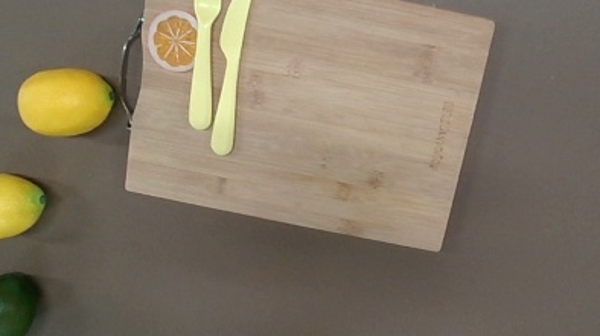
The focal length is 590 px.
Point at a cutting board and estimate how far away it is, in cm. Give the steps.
Position in the image: (309, 114)
Edge pixels: (143, 71), (468, 136)
Apparent span = sqrt((468 - 143)^2 + (136 - 71)^2) = 331 px
Real span: about 32.3 cm
Depth = focal length * real span / apparent span = 590 * 32.3 / 331 = 57.6 cm
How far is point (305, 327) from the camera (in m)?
0.639
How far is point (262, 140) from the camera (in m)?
0.585
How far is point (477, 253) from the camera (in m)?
0.616
